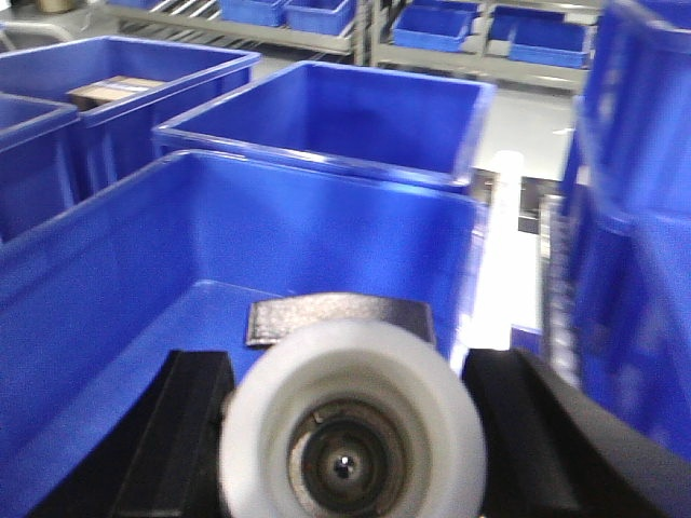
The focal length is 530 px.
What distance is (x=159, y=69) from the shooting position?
108.8 centimetres

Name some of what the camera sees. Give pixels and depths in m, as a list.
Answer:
- roller track (556, 291): 0.700 m

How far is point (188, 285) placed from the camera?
1.987 feet

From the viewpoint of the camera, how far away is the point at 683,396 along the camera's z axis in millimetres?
342

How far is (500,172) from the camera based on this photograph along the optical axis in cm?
100.7

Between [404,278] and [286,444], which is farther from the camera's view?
[404,278]

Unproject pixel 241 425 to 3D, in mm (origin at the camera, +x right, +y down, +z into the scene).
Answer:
(-18, 32, 92)

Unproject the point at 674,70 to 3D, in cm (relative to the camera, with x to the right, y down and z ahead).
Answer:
(27.3, -14.1, 44.2)

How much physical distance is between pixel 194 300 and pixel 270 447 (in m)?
0.525

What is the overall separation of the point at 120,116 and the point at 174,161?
7.02 inches

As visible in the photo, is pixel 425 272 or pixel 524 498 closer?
pixel 524 498

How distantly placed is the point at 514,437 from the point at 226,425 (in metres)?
0.048

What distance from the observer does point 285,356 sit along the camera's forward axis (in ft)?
0.330

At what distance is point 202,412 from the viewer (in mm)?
90

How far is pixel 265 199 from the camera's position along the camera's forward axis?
0.567 m

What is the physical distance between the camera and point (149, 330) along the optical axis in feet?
1.784

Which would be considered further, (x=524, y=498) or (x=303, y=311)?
(x=303, y=311)
